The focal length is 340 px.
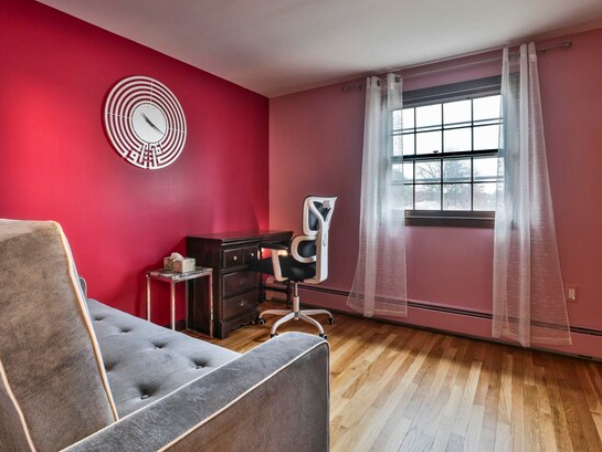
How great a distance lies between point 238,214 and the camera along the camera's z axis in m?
3.65

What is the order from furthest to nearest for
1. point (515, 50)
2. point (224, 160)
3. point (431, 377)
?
point (224, 160), point (515, 50), point (431, 377)

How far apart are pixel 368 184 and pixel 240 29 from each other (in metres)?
1.70

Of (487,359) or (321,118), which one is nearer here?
(487,359)

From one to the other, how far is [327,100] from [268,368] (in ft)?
10.9

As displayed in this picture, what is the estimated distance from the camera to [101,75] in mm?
2381

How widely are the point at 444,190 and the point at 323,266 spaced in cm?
131

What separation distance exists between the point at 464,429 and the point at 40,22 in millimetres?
3407

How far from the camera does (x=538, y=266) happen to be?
268 cm

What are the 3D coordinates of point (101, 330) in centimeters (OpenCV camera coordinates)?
(-95, 50, 156)

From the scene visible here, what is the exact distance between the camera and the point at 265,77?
11.2 feet

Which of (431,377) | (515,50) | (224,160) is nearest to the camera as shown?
(431,377)

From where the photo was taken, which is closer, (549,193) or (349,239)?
(549,193)

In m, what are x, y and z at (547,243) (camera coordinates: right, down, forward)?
(1.82, 0.13, 2.64)

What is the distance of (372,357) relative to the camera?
257 cm

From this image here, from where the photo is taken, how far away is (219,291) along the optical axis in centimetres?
283

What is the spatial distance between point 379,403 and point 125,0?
113 inches

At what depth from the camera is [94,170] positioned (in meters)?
2.36

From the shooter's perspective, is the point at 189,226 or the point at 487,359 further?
the point at 189,226

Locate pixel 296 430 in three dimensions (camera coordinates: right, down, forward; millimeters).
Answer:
(-14, 547, 908)

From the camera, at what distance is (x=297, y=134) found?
12.7 feet

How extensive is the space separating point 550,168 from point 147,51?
3.29 metres

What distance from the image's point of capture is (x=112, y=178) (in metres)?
2.47
